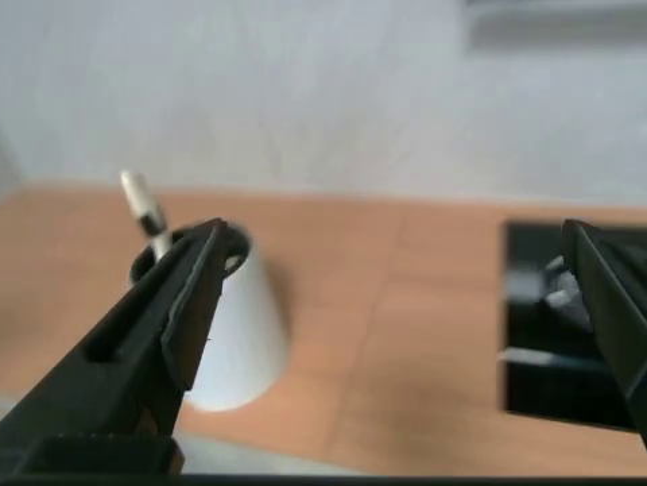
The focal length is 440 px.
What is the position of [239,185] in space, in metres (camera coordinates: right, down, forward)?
(-0.201, -0.138, 1.093)

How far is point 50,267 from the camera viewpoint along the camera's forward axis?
957mm

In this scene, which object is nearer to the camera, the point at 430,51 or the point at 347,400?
the point at 347,400

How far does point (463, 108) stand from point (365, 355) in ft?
1.611

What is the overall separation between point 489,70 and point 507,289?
383mm

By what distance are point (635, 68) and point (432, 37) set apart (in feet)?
1.109

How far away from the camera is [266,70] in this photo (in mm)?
892

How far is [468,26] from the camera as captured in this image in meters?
0.720

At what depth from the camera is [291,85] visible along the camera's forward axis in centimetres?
89.2

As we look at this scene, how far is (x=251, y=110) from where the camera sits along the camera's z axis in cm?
95.7

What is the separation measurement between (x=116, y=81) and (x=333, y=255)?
0.649 meters

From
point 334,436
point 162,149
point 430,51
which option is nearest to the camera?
point 334,436

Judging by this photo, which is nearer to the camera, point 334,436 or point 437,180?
point 334,436

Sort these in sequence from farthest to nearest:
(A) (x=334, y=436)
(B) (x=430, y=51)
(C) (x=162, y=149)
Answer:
(C) (x=162, y=149) → (B) (x=430, y=51) → (A) (x=334, y=436)

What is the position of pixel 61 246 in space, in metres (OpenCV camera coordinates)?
(-0.571, 0.008, 1.020)

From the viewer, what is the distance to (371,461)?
0.499 meters

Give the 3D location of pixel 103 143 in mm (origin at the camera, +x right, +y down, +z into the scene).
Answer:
(-548, -248, 1155)

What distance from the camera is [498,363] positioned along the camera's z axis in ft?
1.877

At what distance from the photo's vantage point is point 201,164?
1.091 m

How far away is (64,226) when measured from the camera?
110.3cm

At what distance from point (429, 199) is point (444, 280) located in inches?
10.30

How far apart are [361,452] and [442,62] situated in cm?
64.4
